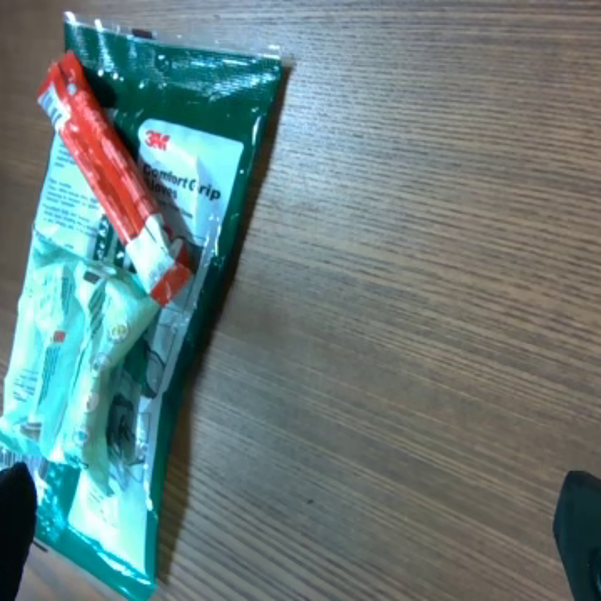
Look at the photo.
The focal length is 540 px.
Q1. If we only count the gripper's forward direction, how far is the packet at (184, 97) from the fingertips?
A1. 21.3 cm

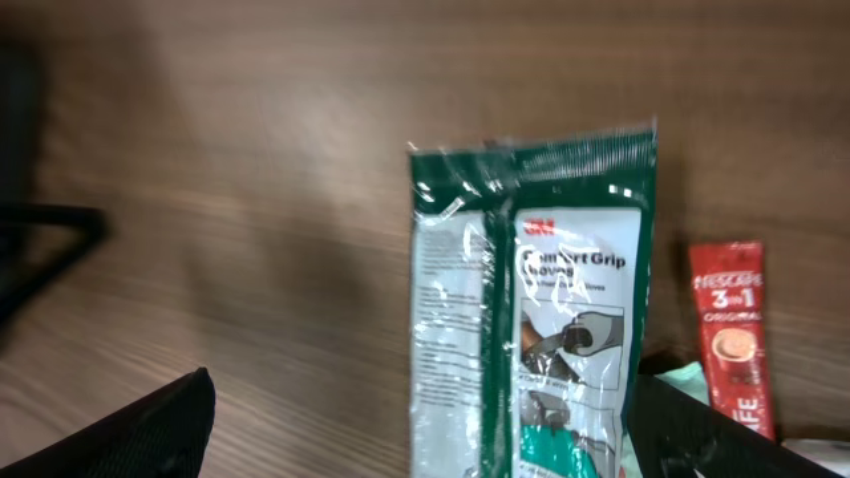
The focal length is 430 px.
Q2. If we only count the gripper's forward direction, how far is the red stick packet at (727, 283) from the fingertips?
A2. 11.4 cm

